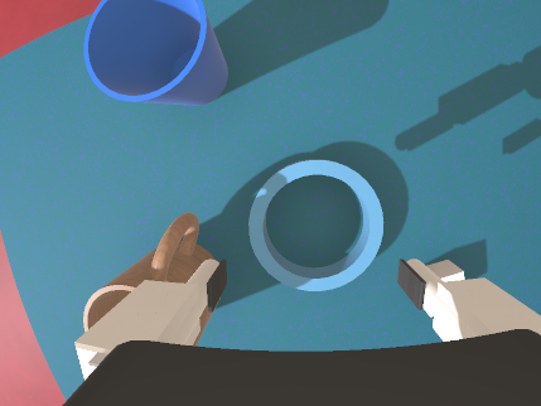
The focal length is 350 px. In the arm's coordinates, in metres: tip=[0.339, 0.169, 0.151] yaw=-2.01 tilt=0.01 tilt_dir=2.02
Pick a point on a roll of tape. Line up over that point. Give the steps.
Roll of tape: at (325, 272)
Where the gripper would land: (306, 223)
Offset right in the image ~ 0.014 m
Offset up in the image ~ -0.035 m
Image right, in the arm's axes = (cos(yaw), sin(yaw)) = (cos(-2.01), sin(-2.01)) = (-0.425, -0.905)
Image up, in the arm's axes = (-sin(yaw), cos(yaw)) = (0.905, -0.425)
Move = offset right * image right + offset up * image up = 0.014 * (-0.425, -0.905) + (-0.035) * (0.905, -0.425) = (-0.038, 0.002) m
New position = tip + move = (0.339, 0.169) + (-0.038, 0.002) = (0.301, 0.171) m
Length of the move = sqrt((-0.038)**2 + 0.002**2) = 0.038 m
Lined up before the move (within 0.02 m)? 0.038 >= 0.02, so no
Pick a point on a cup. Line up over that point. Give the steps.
Cup: at (154, 44)
Where the gripper would land: (306, 223)
Offset right in the image ~ -0.106 m
Offset up in the image ~ 0.131 m
Image right, in the arm's axes = (cos(yaw), sin(yaw)) = (cos(-2.01), sin(-2.01)) = (-0.425, -0.905)
Image up, in the arm's axes = (-sin(yaw), cos(yaw)) = (0.905, -0.425)
Move = offset right * image right + offset up * image up = -0.106 * (-0.425, -0.905) + 0.131 * (0.905, -0.425) = (0.164, 0.040) m
New position = tip + move = (0.339, 0.169) + (0.164, 0.040) = (0.503, 0.209) m
Length of the move = sqrt(0.164**2 + 0.040**2) = 0.169 m
Lined up before the move (within 0.02 m)? 0.169 >= 0.02, so no
